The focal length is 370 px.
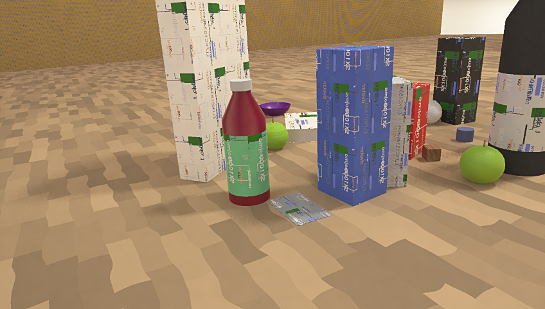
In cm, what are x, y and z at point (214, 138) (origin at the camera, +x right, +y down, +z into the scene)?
(-9.8, -2.8, 63.4)

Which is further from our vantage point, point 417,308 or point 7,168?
point 7,168

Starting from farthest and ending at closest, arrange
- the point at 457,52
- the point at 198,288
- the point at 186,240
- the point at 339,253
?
the point at 457,52 > the point at 186,240 > the point at 339,253 > the point at 198,288

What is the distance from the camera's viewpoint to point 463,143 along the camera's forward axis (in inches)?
29.53

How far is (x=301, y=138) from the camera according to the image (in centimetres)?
80.9

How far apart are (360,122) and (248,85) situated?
0.155m

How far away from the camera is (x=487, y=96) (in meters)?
1.161

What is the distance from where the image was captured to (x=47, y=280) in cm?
39.5

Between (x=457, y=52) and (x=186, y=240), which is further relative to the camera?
(x=457, y=52)

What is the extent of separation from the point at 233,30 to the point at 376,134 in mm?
323

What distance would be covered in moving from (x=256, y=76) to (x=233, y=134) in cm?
146.1

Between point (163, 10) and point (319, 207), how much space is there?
0.366 m

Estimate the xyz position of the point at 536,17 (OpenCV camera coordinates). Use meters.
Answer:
(0.365, -0.189, 0.516)

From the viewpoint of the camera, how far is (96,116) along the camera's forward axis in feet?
3.865

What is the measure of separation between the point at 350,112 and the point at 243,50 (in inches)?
11.93

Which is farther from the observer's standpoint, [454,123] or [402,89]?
[454,123]

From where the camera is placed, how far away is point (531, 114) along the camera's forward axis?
55.3cm

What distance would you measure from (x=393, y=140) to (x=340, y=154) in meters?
0.089

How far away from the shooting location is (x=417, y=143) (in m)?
0.687

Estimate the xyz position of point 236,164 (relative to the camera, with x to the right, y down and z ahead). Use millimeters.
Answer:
(-49, 14, 517)

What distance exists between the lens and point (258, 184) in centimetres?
52.9

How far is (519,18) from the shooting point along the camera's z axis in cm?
53.3

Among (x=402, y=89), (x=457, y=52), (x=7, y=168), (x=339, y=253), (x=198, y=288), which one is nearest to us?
(x=198, y=288)
